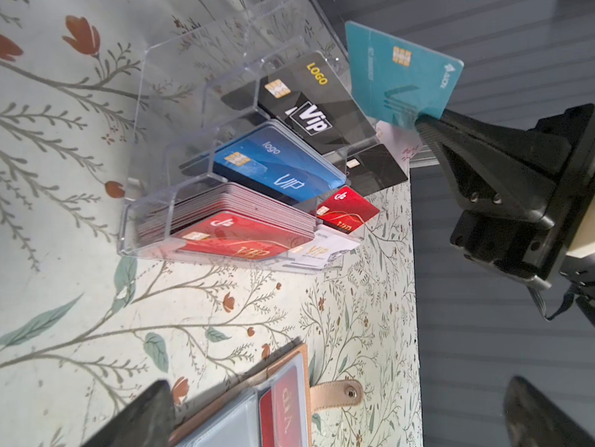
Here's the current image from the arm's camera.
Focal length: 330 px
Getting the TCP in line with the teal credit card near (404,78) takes 0.036 m right and 0.066 m up.
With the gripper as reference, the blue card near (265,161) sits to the left.
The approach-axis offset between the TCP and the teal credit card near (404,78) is 0.114 m.
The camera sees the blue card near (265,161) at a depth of 0.173 m.
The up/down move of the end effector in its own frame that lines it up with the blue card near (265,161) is 0.029 m up.
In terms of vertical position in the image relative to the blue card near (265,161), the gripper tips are further down.
